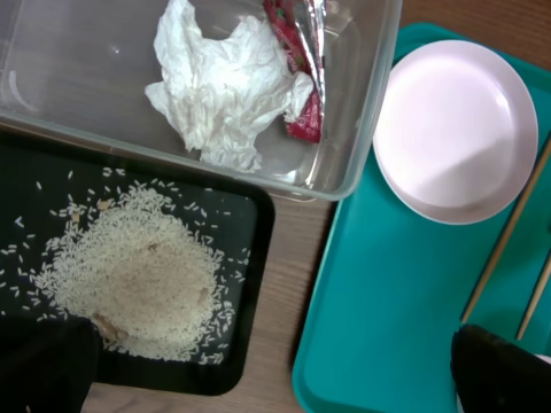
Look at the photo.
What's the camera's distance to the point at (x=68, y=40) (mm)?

Maybe 331 millimetres.

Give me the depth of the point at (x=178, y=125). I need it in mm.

Close to 324 millimetres.

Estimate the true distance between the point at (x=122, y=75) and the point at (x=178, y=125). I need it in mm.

Straight line: 76 millimetres.

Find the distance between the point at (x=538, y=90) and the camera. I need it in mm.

Depth: 416 millimetres.

